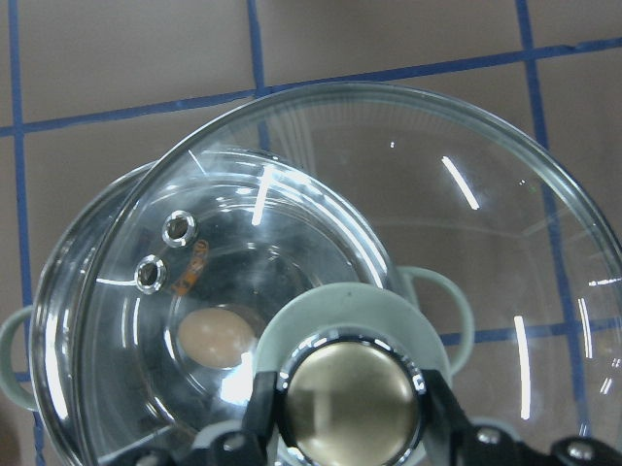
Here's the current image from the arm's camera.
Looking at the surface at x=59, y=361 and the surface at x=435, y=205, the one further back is the surface at x=435, y=205.
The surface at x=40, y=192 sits 0.434 m from the camera.
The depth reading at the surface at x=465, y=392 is 0.378 m.
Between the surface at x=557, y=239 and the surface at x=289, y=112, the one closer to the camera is the surface at x=289, y=112.
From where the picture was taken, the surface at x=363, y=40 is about 0.409 m away.
